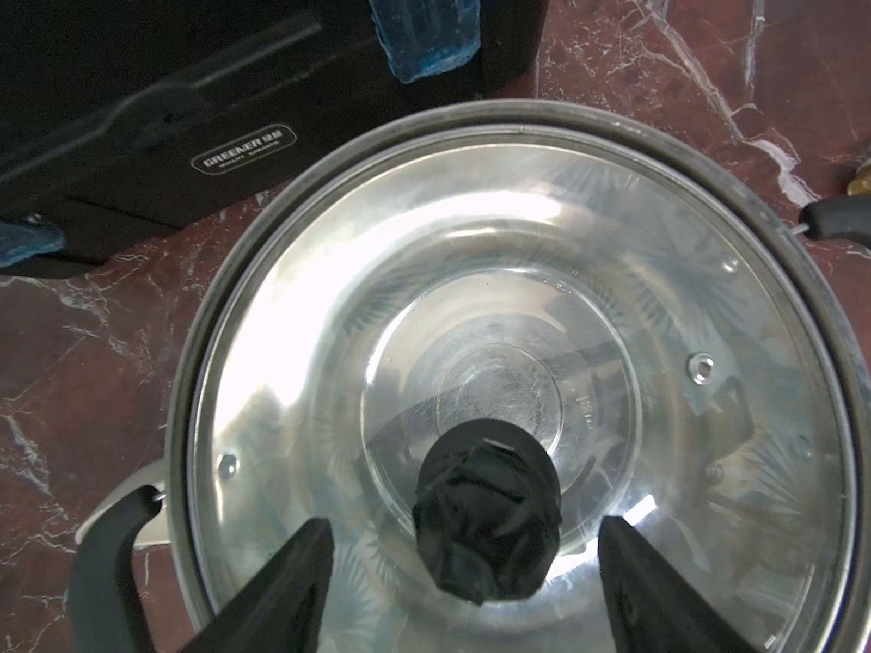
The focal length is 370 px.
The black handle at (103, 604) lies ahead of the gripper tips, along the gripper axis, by 1.8 cm.
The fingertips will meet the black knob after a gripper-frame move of 0.2 cm right, 1.2 cm up and 0.2 cm forward.
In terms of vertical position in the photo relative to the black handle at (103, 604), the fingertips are further up.
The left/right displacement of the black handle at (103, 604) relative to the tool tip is 14.0 cm left.
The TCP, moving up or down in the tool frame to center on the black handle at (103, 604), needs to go 6.6 cm down.
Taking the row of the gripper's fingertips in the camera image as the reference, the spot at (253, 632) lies below it.
